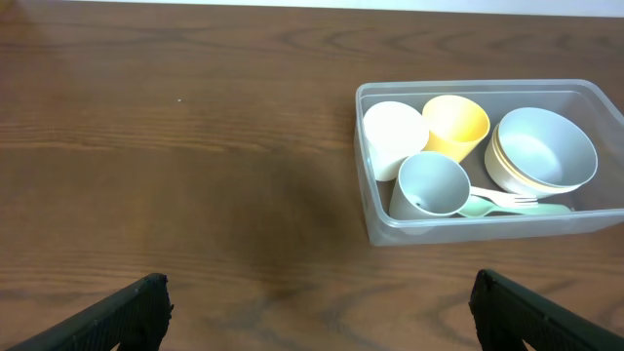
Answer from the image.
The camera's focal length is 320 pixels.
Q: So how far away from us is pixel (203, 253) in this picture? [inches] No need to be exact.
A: 15 inches, roughly.
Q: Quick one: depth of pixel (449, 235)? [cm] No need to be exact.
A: About 35 centimetres.
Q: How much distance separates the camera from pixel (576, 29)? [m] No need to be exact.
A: About 0.62 metres.
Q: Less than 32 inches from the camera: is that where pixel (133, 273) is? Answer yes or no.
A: yes
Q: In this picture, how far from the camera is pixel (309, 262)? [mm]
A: Its depth is about 370 millimetres.
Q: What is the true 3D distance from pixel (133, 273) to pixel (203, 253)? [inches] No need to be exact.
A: It's about 3 inches.
